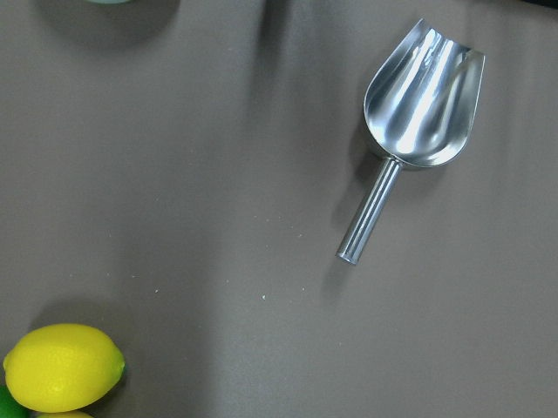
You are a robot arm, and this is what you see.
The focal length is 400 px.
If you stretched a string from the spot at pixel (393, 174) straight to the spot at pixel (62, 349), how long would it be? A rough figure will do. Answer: approx 295 millimeters
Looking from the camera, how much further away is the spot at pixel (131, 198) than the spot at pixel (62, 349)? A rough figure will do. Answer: I'd say 59 millimeters.
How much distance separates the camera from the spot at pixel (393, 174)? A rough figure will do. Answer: It's about 334 millimeters away.
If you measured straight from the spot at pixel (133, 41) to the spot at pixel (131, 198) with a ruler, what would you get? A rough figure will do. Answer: I get 146 millimeters.
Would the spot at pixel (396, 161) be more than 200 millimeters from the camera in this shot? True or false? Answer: True.
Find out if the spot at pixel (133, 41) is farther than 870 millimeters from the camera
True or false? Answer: False.
